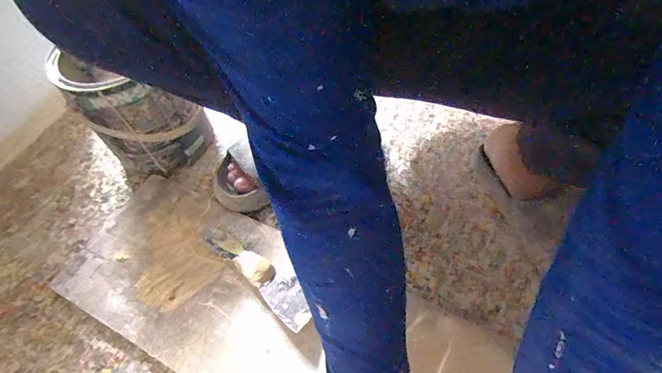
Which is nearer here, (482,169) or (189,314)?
(189,314)

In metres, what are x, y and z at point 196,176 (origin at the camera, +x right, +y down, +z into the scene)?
(-0.218, -0.017, 0.631)

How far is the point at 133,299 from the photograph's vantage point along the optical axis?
51.1cm

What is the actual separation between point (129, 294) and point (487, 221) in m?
0.499

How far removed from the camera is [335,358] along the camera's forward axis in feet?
0.970

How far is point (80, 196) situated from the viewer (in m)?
0.631

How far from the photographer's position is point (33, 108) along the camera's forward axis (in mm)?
713

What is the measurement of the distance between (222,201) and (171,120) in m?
0.138

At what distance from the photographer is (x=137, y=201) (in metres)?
0.605

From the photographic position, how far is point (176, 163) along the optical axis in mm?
628

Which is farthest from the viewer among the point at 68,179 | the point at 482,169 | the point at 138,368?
the point at 68,179

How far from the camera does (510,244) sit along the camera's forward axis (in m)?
0.532

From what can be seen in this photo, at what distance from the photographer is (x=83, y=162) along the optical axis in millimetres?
672

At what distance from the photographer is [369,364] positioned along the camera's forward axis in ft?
0.964

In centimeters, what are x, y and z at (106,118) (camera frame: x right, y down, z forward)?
(-30.9, -9.3, 53.4)

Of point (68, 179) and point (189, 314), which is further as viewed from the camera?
point (68, 179)

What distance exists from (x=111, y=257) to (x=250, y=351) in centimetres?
24.8

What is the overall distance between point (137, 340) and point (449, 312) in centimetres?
38.3

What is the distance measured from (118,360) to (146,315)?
61 millimetres

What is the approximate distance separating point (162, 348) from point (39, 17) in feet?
1.237

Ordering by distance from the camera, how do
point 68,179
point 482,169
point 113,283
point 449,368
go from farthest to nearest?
point 68,179, point 482,169, point 113,283, point 449,368

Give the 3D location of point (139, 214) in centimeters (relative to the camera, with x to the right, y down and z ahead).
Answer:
(-28.8, 4.3, 58.5)

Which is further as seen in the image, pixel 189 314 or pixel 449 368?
pixel 189 314
